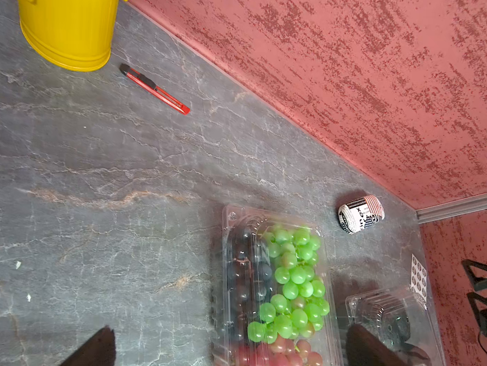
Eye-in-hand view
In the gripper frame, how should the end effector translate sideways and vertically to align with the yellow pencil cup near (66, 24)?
You'd move 16.5 centimeters to the left and 13.2 centimeters up.
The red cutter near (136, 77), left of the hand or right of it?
It's left for the red cutter near (136, 77).
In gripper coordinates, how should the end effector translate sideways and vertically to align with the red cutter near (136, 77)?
The sideways and vertical offset from the gripper's axis to the red cutter near (136, 77) is 12.9 centimeters to the left and 8.8 centimeters up.
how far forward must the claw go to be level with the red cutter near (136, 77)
About 29.9 centimeters, forward only.
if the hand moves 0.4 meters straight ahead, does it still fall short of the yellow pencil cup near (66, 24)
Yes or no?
no
